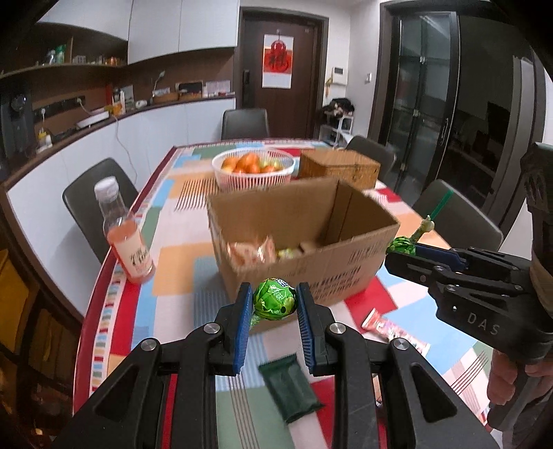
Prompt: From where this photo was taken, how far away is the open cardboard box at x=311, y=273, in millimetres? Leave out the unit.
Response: 227

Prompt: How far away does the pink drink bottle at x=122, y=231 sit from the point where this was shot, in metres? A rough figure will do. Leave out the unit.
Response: 0.27

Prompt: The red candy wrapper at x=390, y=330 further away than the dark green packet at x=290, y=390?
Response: Yes.

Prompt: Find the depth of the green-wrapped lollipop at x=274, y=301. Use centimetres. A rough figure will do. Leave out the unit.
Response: 11

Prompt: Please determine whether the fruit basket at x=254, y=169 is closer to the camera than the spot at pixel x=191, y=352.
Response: No.

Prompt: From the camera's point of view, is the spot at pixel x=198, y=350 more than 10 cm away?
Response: No.

